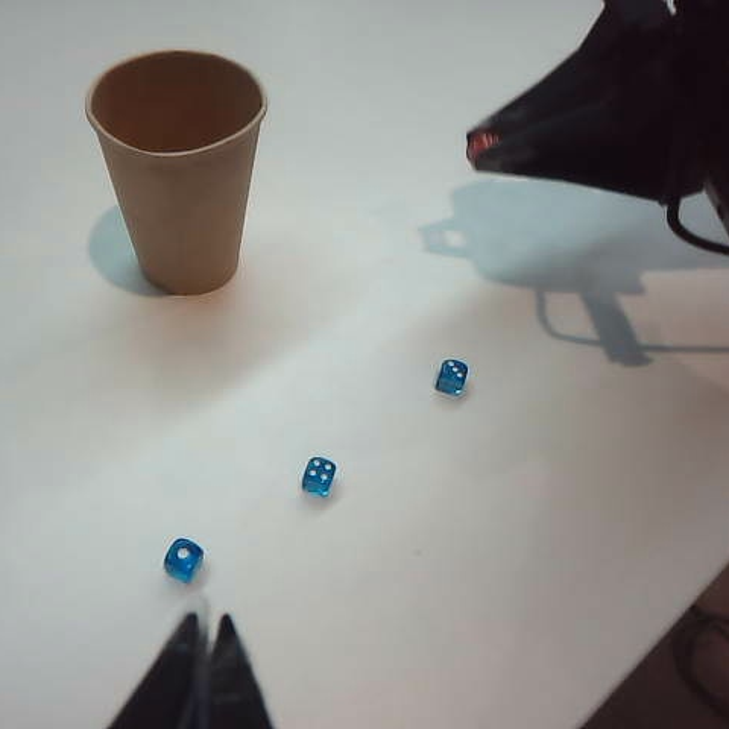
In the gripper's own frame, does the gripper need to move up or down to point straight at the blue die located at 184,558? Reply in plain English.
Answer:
Move down.
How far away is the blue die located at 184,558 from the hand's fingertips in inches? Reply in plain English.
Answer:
Close to 6.5 inches.
